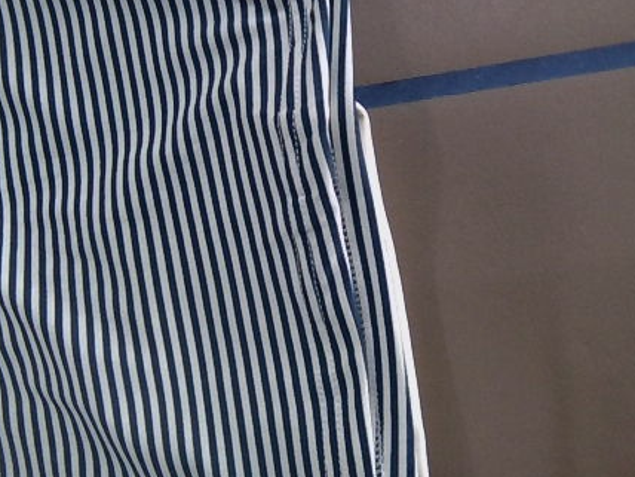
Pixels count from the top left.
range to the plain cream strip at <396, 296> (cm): 27.2
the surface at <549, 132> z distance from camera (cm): 27.6
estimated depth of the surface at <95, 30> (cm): 29.5
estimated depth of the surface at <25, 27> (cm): 30.1
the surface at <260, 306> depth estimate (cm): 27.7
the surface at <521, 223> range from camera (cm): 27.5
